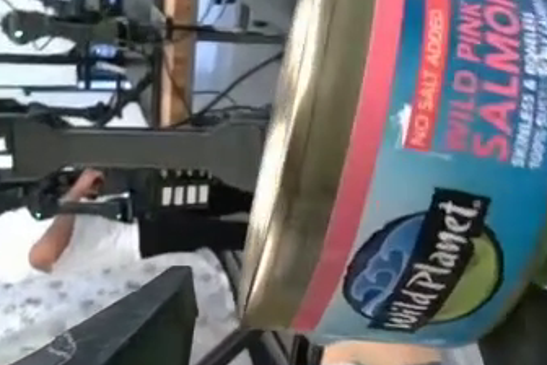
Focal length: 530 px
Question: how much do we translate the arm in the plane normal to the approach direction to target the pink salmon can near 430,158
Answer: That's 9 millimetres right and 35 millimetres up.

